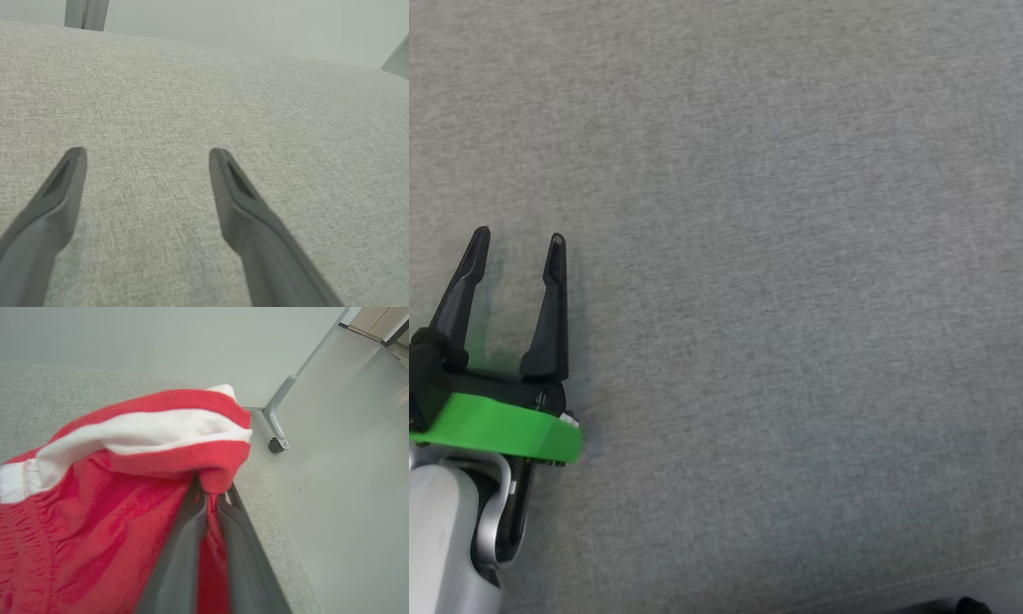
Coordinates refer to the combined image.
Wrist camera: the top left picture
Pixel <388, 260> lies at roughly 17.1 cm from the camera.
The picture puts pixel <333, 14> at a depth of 83.8 cm.
Seen from the camera, pixel <355, 7> lies at a depth of 86.1 cm.
The range from the camera to pixel <218, 41> is 71.6 cm.
The distance between the lens and pixel <316, 62> is 44.0 cm.
The direct distance between pixel <333, 14> and pixel <218, 41> works out to 32.8 cm.
